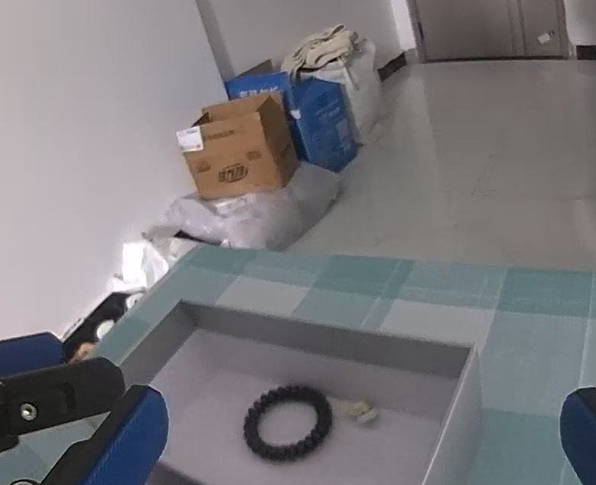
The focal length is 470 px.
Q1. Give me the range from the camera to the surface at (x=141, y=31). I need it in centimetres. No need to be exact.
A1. 116 centimetres

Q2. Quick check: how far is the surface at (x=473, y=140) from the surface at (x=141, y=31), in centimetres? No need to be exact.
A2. 109 centimetres

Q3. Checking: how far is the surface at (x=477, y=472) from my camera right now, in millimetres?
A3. 190 millimetres

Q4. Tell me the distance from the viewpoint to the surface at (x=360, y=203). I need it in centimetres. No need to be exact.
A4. 131 centimetres

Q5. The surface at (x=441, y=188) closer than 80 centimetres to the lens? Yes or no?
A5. No

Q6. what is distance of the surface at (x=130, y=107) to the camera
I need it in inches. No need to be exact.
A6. 46 inches

